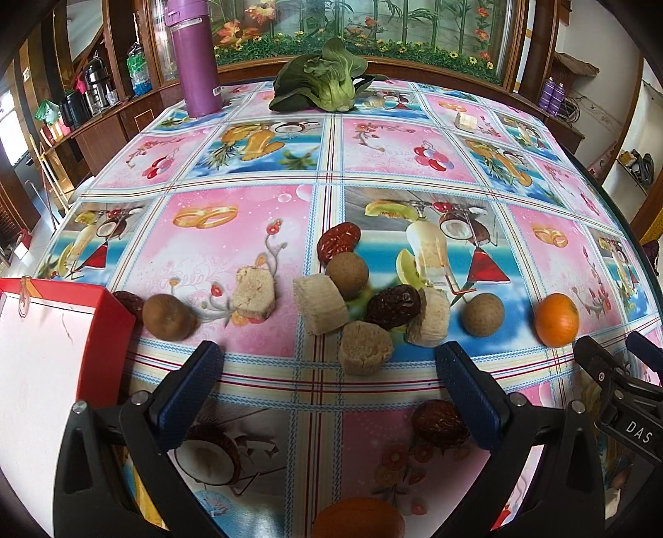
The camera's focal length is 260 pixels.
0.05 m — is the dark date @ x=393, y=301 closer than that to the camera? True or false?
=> False.
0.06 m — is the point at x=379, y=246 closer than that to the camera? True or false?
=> False.
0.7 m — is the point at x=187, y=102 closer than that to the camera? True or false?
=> True.
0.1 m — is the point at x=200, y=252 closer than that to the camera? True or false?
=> False.
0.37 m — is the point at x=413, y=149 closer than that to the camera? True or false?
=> True.
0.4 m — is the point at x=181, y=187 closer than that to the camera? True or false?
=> True.
